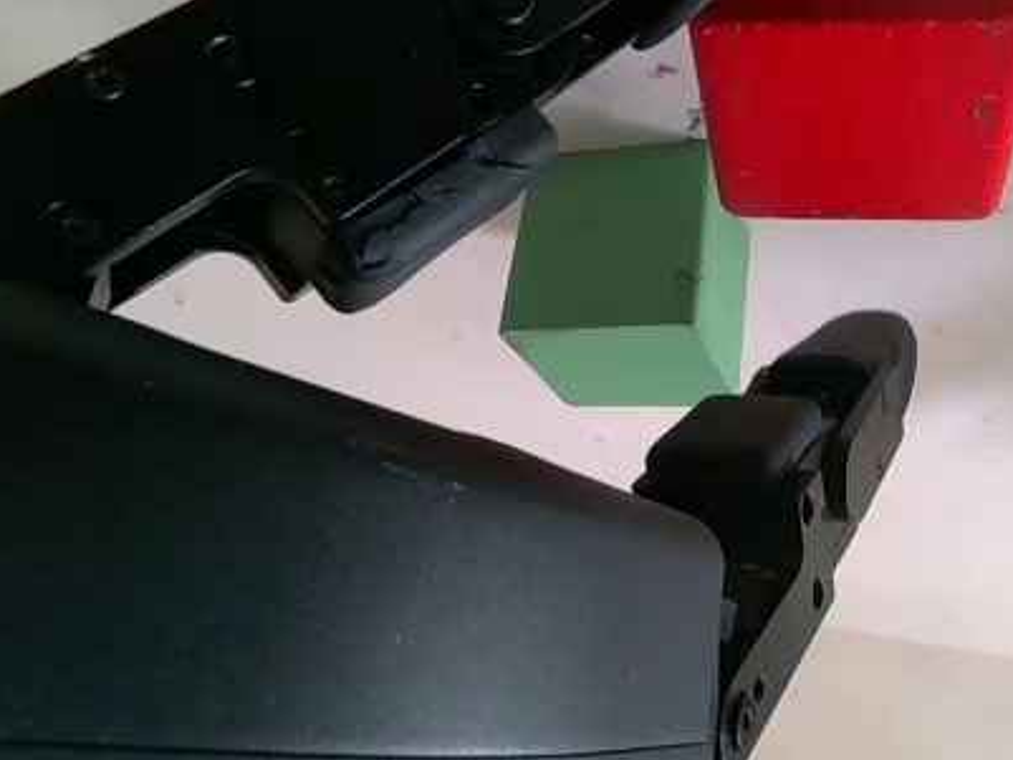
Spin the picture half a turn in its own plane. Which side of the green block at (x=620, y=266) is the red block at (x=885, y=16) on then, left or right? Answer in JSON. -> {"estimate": "left"}
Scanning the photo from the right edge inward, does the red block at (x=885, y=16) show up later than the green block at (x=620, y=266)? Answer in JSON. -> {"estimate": "no"}
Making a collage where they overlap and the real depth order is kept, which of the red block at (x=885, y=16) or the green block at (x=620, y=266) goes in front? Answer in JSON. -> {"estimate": "the red block"}
